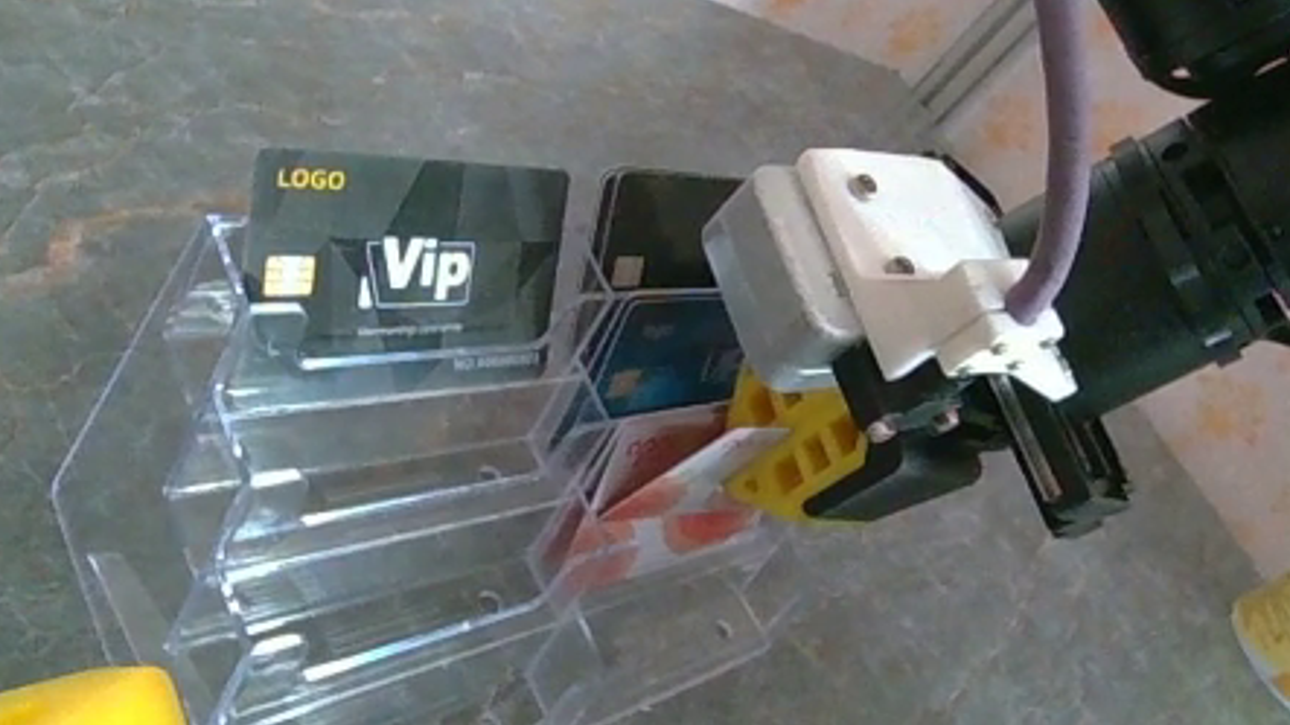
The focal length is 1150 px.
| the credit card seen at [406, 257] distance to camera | 10in |
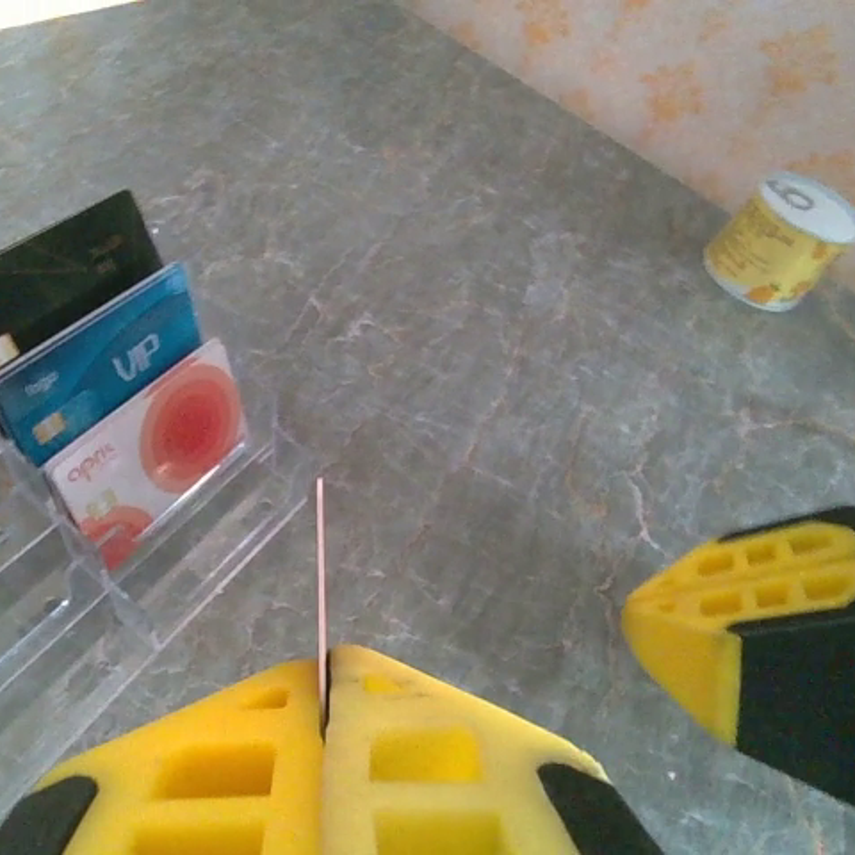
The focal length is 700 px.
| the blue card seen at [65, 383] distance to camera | 10in |
